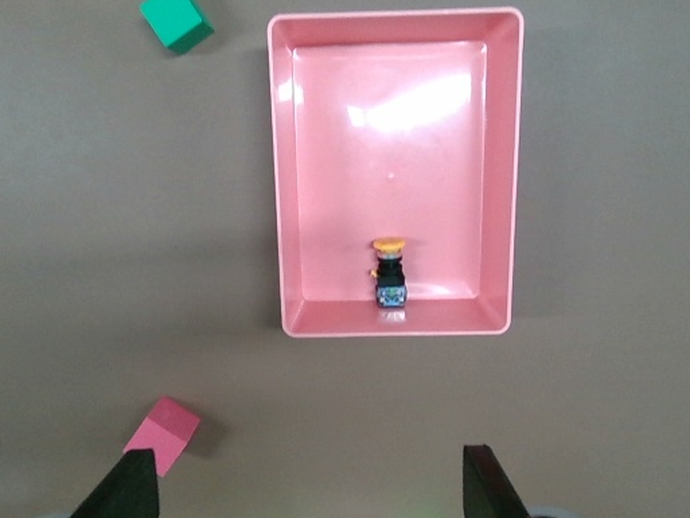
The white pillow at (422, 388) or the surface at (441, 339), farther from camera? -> Can't see any white pillow.
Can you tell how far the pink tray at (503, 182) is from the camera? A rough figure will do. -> 22 inches.
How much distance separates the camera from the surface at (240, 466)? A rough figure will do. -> 28 inches.
